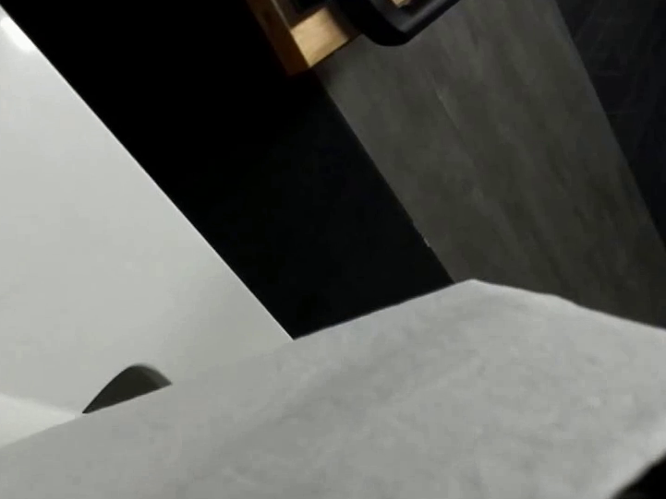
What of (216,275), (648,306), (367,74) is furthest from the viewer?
(648,306)

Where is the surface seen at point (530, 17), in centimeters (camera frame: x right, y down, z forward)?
(72.1, -84.4, 243.2)

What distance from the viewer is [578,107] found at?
8.568ft

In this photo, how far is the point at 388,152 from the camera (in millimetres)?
1832

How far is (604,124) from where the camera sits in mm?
2747

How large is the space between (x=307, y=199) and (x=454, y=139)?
0.65 metres

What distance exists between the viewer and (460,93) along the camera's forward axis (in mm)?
2089

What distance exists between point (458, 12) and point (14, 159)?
1961 millimetres

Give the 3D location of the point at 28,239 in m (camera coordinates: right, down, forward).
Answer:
(-0.159, -0.005, 0.377)

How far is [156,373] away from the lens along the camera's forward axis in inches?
16.29

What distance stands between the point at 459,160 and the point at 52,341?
5.850 feet

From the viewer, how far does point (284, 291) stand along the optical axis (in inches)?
60.41

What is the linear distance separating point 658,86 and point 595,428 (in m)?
3.56

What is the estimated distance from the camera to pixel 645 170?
2997mm

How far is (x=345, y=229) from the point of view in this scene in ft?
5.51

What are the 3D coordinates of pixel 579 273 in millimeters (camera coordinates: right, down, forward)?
(941, 91, 2499)

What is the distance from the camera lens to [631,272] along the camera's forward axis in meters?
2.80

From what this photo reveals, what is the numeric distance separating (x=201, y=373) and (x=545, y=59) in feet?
7.73

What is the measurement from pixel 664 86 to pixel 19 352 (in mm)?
3508

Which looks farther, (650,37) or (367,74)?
(650,37)

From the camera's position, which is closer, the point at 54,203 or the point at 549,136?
the point at 54,203

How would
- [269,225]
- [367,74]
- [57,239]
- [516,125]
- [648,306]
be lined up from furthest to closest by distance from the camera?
[648,306], [516,125], [367,74], [269,225], [57,239]

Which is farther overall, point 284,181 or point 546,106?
point 546,106
